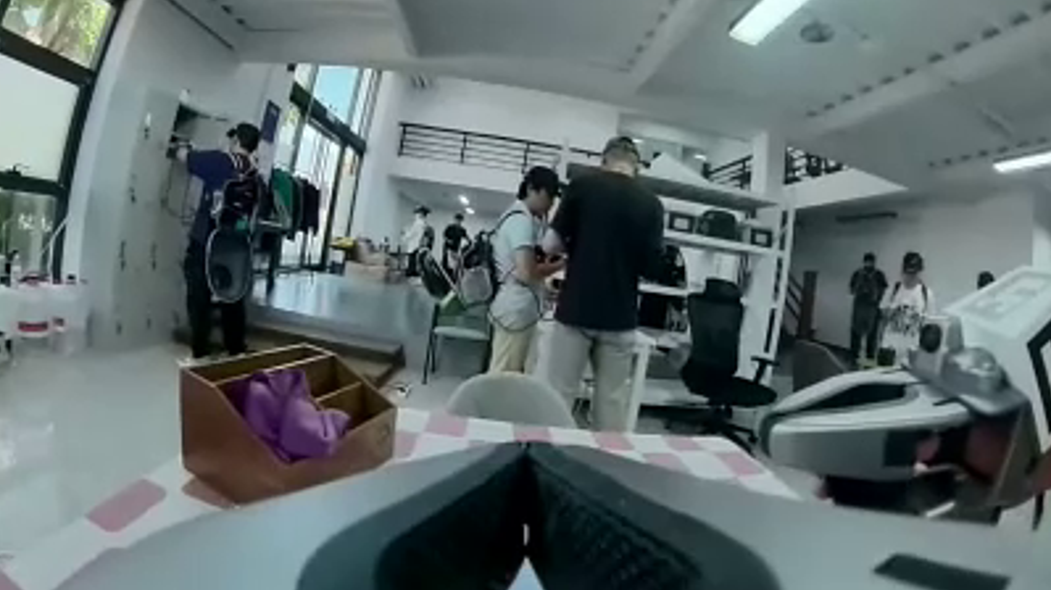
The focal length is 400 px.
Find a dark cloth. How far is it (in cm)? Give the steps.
Location: (612, 217)
Endpoints: (608, 172), (608, 330)
Span in pixels = 330 - 172 = 158 px
Physical span ≈ 66.7 cm
Distance = focal length × physical span / span in pixels = 400 × 66.7 / 158 = 168.9 cm
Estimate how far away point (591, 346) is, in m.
1.755
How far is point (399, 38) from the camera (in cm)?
322.5
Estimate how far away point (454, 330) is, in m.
3.154
